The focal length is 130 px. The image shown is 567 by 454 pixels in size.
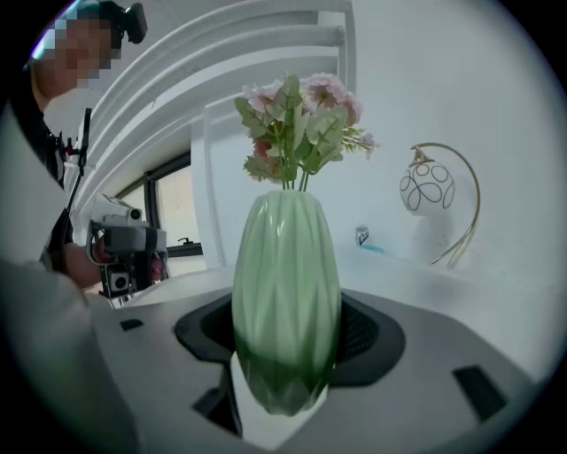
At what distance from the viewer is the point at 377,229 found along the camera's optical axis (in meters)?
0.619

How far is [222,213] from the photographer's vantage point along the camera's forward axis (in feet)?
2.426

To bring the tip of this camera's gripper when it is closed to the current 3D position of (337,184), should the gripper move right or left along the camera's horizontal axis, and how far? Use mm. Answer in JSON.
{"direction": "right", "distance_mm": 271}

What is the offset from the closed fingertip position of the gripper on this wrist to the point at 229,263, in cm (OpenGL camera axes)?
(-34.9, -19.1, -65.4)

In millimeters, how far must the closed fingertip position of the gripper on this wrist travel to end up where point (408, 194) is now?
322

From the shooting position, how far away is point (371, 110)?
0.459 metres

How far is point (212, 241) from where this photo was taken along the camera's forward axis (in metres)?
0.714

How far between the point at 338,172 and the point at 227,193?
63.6cm

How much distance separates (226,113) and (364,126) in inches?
33.10

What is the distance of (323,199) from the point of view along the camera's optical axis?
68.4 cm

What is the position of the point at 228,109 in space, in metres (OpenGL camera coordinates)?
(-0.393, 0.759, -0.684)

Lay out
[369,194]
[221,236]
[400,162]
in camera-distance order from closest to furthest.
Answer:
1. [400,162]
2. [369,194]
3. [221,236]

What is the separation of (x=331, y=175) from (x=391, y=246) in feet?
1.535

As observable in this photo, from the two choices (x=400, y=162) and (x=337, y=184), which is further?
(x=337, y=184)

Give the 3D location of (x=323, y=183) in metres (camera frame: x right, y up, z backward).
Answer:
(0.193, 0.215, -0.677)

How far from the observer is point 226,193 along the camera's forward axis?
0.729 meters

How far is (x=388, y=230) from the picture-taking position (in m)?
0.561

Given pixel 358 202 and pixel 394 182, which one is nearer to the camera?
pixel 394 182

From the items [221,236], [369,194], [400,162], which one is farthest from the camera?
[221,236]

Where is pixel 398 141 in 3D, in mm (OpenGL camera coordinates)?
(477, 355, -421)

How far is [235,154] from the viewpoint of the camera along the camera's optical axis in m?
0.707

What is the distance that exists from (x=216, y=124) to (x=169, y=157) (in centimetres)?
69.6

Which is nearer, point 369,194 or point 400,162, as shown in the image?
point 400,162

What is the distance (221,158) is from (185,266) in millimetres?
1099

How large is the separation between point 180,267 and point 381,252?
1.686 meters

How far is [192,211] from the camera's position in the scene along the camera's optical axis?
104.0 cm

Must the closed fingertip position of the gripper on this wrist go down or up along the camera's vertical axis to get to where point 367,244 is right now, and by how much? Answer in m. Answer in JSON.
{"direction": "down", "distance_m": 0.053}
